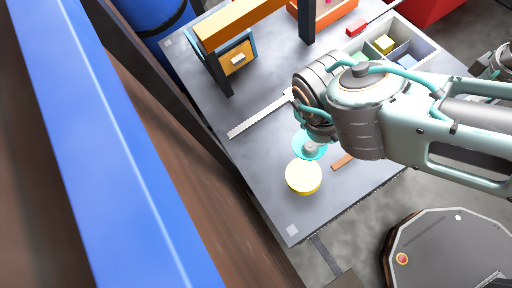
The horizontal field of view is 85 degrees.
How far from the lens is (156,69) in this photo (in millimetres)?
422

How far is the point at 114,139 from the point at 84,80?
38 millimetres

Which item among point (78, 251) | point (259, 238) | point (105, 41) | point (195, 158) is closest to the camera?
point (78, 251)

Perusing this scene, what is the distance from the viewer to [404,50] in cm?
89.5

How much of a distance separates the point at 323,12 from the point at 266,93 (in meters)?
0.386

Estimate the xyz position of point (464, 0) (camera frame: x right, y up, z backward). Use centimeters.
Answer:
(139.7, 96.1, -186.5)

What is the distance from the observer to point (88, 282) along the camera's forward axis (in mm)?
136

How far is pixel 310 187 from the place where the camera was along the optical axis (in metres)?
0.755

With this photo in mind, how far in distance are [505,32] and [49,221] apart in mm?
2447

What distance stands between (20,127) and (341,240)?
154.8 cm

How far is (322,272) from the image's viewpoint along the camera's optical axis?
145.0 cm

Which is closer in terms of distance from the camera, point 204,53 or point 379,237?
point 204,53

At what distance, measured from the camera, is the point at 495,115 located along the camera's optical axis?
0.199m

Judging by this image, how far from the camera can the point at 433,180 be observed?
151.8 cm

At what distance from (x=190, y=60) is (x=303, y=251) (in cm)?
112.2

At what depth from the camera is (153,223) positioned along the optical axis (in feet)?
0.325

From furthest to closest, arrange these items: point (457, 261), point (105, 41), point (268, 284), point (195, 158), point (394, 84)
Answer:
point (457, 261)
point (195, 158)
point (268, 284)
point (105, 41)
point (394, 84)

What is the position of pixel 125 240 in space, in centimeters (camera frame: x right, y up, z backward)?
(-4.6, -3.4, -9.9)

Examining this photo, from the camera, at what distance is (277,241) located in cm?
141.9

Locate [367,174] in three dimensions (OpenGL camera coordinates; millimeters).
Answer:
(316, -87, -790)

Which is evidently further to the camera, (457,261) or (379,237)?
(379,237)

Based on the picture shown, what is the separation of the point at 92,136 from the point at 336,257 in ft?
5.099

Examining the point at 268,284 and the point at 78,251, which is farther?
the point at 268,284
